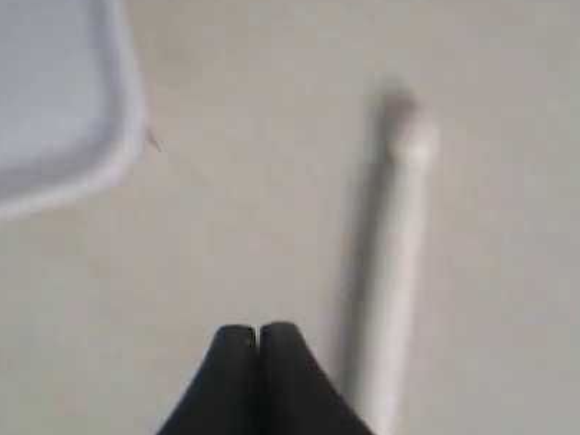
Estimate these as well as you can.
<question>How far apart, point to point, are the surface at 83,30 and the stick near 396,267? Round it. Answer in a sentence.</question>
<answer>They're about 14 cm apart.</answer>
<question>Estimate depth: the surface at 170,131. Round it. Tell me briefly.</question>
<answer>25 cm, roughly.</answer>
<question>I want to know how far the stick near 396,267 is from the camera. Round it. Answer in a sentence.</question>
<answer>That's 24 cm.</answer>
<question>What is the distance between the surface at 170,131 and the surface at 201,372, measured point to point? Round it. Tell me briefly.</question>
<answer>Straight line: 16 cm.</answer>
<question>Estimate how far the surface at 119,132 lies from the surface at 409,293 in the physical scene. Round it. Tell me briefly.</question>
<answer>roughly 11 cm</answer>
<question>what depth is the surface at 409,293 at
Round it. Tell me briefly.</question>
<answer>Approximately 24 cm.</answer>
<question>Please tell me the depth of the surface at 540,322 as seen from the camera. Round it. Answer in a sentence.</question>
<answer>I'd estimate 23 cm.</answer>
